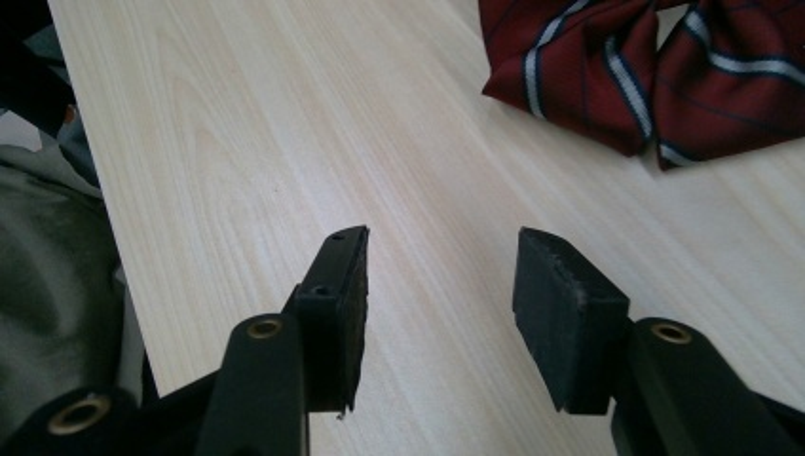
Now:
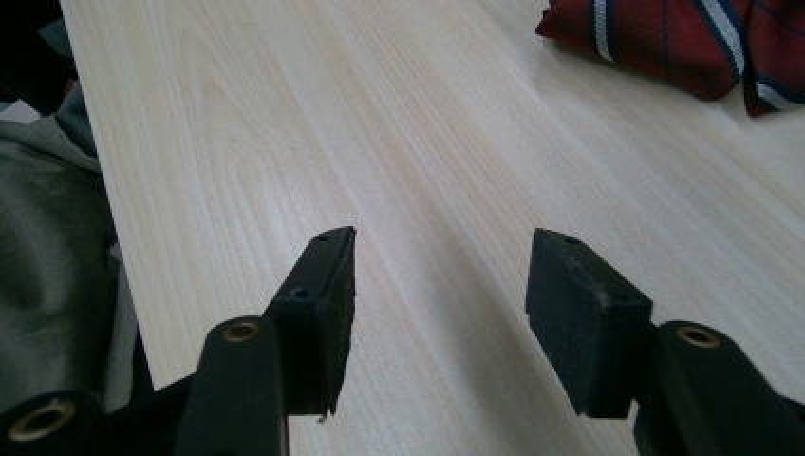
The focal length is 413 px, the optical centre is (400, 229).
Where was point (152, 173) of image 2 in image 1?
[152, 211]
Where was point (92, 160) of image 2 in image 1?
[95, 189]
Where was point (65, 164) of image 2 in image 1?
[70, 192]
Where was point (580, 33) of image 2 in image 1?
[517, 97]
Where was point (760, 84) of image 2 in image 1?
[663, 146]
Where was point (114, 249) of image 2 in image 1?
[119, 273]
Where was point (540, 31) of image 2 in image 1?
[486, 92]
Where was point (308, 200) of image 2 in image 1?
[290, 238]
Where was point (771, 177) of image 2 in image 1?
[675, 222]
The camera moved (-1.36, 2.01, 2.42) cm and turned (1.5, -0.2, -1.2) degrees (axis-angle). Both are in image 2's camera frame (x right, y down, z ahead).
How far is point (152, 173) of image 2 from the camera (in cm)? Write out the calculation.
Same point in image 1: (152, 211)
Lens distortion: small
Corrected for the turn = (152, 211) rotated by (-1.5, 0.2, 1.2) degrees = (155, 217)
Shift in y = 217 − 173 = 44 px
Pixels from centre = 217 − 229 = -12 px
Depth = (focal length × move down − pixels from centre × move ahead) / shift = (413 × 2.01 − (-12) × 2.42) / 44 = (830.13 − (-29.04)) / 44 = 859.17 / 44 = 19.5 cm
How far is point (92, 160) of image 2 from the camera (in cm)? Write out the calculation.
Same point in image 1: (95, 189)
Lens distortion: small
Corrected for the turn = (95, 189) rotated by (-1.5, 0.2, 1.2) degrees = (99, 194)
Shift in y = 194 − 160 = 34 px
Pixels from centre = 194 − 229 = -35 px
Depth = (focal length × move down − pixels from centre × move ahead) / shift = (413 × 2.01 − (-35) × 2.42) / 34 = (830.13 − (-84.7)) / 34 = 914.83 / 34 = 26.9 cm
